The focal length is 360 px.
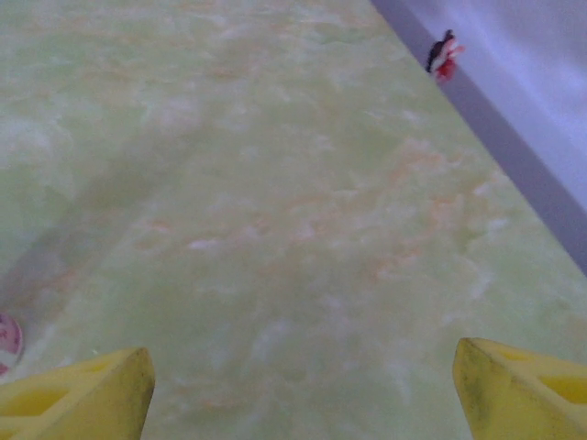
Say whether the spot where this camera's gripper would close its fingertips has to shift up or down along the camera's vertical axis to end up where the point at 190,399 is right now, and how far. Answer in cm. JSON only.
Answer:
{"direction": "down", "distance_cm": 3.4}

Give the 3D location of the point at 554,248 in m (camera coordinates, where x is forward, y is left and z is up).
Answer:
(0.224, -0.164, -0.018)

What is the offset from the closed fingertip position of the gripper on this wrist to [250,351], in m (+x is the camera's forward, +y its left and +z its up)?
(0.061, 0.021, -0.020)

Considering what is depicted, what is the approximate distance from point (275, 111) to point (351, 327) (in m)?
0.143

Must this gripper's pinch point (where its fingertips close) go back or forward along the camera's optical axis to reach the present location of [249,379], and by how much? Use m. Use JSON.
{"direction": "forward", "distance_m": 0.055}

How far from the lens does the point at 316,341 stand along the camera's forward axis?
0.162m

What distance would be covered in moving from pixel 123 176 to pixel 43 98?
7.1cm

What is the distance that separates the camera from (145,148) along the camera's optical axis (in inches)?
7.71

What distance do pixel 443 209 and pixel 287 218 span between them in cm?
10.0

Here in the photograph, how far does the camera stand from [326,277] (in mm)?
180

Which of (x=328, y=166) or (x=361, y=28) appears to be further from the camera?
(x=361, y=28)

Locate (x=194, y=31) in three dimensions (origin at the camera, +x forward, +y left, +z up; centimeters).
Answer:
(25.7, 7.3, 13.7)

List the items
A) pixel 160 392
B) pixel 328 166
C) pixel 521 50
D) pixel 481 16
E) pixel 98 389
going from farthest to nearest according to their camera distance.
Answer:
1. pixel 481 16
2. pixel 521 50
3. pixel 328 166
4. pixel 160 392
5. pixel 98 389

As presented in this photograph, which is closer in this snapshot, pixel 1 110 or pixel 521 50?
pixel 1 110

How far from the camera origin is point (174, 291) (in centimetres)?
16.0

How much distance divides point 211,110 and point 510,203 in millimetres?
204

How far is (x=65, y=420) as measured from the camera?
61mm

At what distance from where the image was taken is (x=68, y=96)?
0.664ft

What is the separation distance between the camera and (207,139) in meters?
0.208

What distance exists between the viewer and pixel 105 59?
0.223 m

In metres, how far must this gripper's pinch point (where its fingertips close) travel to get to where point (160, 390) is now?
0.078

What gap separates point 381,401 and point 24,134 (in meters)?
0.219

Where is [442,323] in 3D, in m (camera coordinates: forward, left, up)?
(0.180, -0.074, -0.052)

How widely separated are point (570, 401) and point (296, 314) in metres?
0.110

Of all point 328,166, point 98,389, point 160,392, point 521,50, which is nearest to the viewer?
point 98,389

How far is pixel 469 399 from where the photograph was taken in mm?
87
